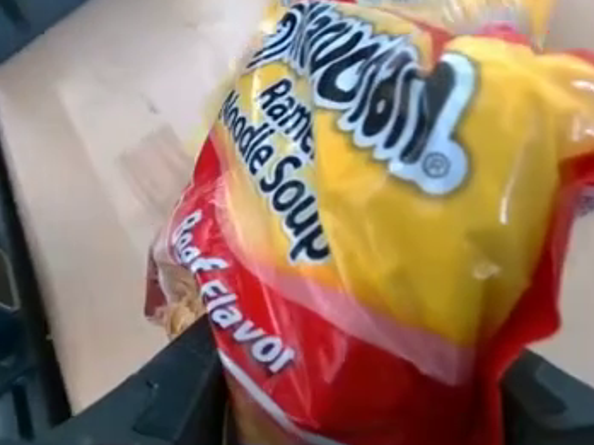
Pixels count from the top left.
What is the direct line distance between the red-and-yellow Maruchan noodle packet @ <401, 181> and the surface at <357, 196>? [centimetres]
Approximately 0.6 cm.
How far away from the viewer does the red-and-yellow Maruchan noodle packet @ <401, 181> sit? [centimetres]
The depth is 7.0 cm.
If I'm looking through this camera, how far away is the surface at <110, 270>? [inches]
I'd estimate 9.7 in.
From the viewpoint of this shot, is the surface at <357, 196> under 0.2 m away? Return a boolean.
true
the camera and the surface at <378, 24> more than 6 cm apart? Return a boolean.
true
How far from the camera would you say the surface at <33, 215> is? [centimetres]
Estimated at 29.2 cm.
